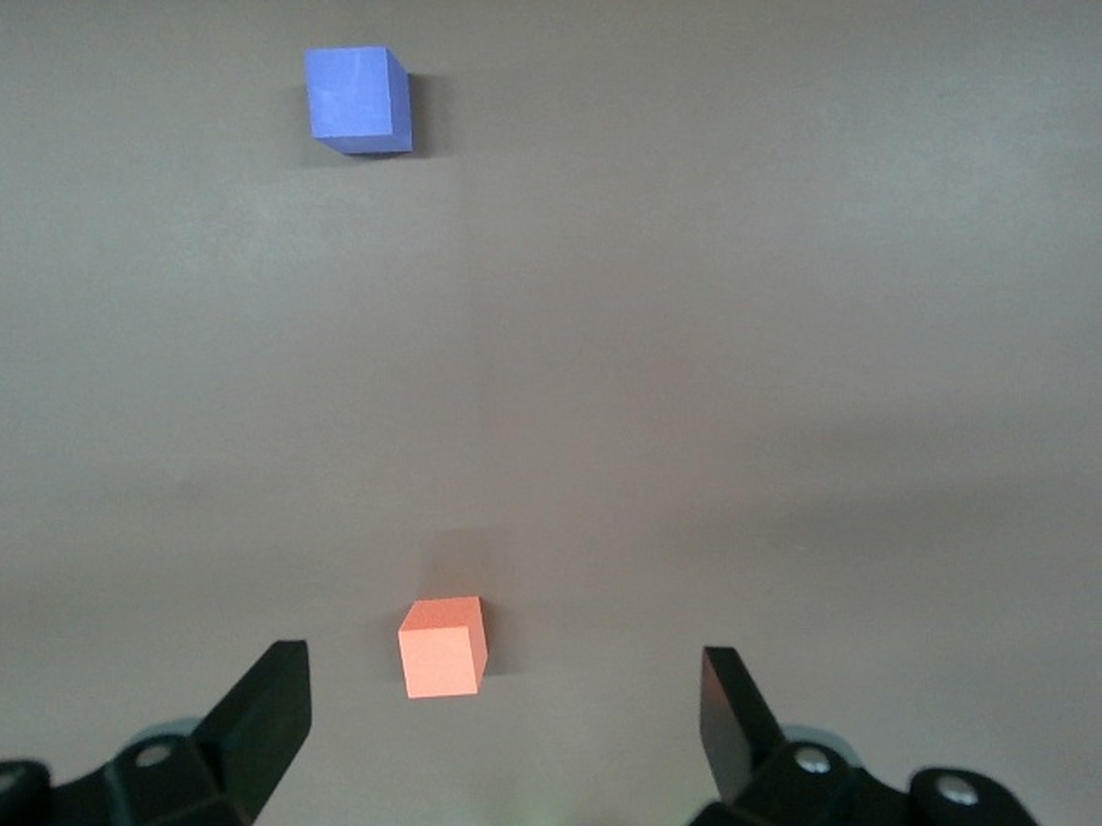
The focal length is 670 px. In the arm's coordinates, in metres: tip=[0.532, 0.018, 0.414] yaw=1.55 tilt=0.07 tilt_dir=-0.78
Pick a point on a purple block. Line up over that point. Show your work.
Purple block: at (359, 98)
Going straight down, the gripper lands at: (559, 405)
Error right in the picture ≈ -0.140 m
Error up in the picture ≈ 0.234 m
Picture right, in the arm's axes = (cos(yaw), sin(yaw)) = (cos(1.55), sin(1.55)) = (0.021, 1.000)
Picture up, in the arm's axes = (-sin(yaw), cos(yaw)) = (-1.000, 0.021)
Move = error right × picture right + error up × picture up = -0.140 × (0.021, 1.000) + 0.234 × (-1.000, 0.021) = (-0.237, -0.135) m
New position = tip + move = (0.532, 0.018) + (-0.237, -0.135) = (0.295, -0.117) m
Length of the move = √((-0.237)² + (-0.135)²) = 0.273 m
Already lined up (within 0.02 m)? 0.273 ≥ 0.02, so no
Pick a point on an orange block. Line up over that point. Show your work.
Orange block: at (443, 647)
Going straight down, the gripper lands at: (559, 405)
Error right in the picture ≈ -0.098 m
Error up in the picture ≈ -0.195 m
Picture right, in the arm's axes = (cos(yaw), sin(yaw)) = (cos(1.55), sin(1.55)) = (0.021, 1.000)
Picture up, in the arm's axes = (-sin(yaw), cos(yaw)) = (-1.000, 0.021)
Move = error right × picture right + error up × picture up = -0.098 × (0.021, 1.000) + (-0.195) × (-1.000, 0.021) = (0.193, -0.102) m
New position = tip + move = (0.532, 0.018) + (0.193, -0.102) = (0.725, -0.084) m
Length of the move = √(0.193² + (-0.102)²) = 0.218 m
Already lined up (within 0.02 m)? 0.218 ≥ 0.02, so no
